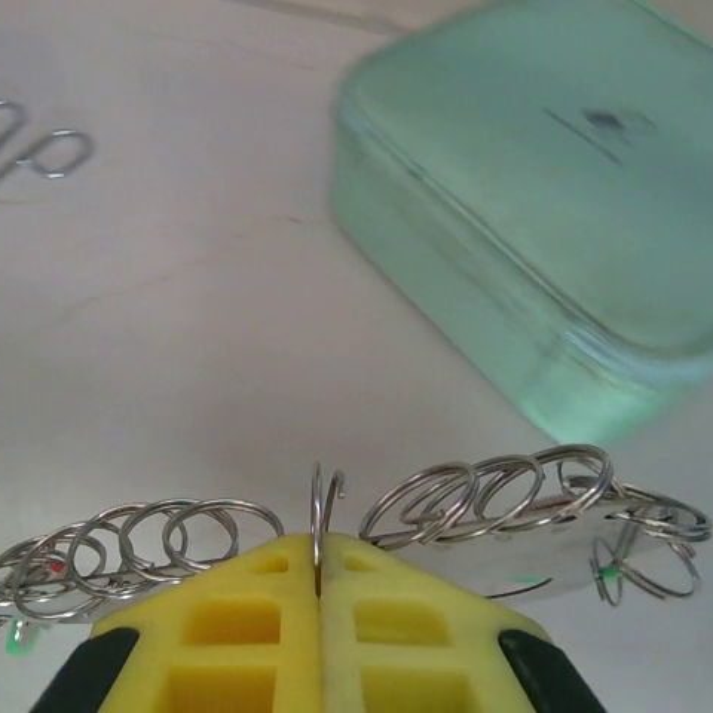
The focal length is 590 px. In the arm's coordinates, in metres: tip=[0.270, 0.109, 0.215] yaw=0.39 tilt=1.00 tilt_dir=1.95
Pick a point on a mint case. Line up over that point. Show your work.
Mint case: at (551, 193)
Where the gripper would land: (307, 650)
Error right in the image: about 0.120 m
Error up in the image: about 0.200 m
Image right, in the arm's axes = (cos(yaw), sin(yaw)) = (cos(0.39), sin(0.39)) = (0.925, 0.380)
Image up, in the arm's axes = (-sin(yaw), cos(yaw)) = (-0.380, 0.925)
Move = error right * image right + error up * image up = 0.120 * (0.925, 0.380) + 0.200 * (-0.380, 0.925) = (0.035, 0.231) m
New position = tip + move = (0.270, 0.109) + (0.035, 0.231) = (0.305, 0.340) m
Length of the move = sqrt(0.035^2 + 0.231^2) = 0.234 m
Lined up before the move (within 0.02 m)? 0.234 >= 0.02, so no
